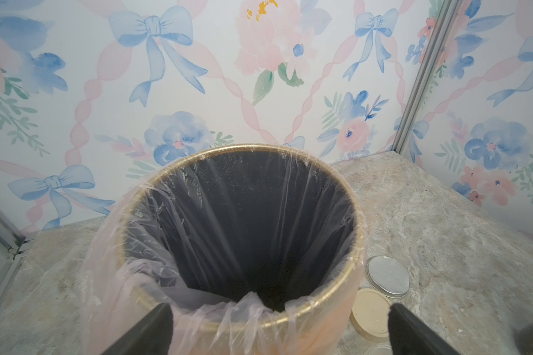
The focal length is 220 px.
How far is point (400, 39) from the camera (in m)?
0.66
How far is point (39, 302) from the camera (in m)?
0.39
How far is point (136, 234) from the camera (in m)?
0.18
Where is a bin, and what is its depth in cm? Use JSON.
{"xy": [234, 238], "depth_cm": 32.0}
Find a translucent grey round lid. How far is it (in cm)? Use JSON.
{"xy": [385, 272], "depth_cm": 44.9}
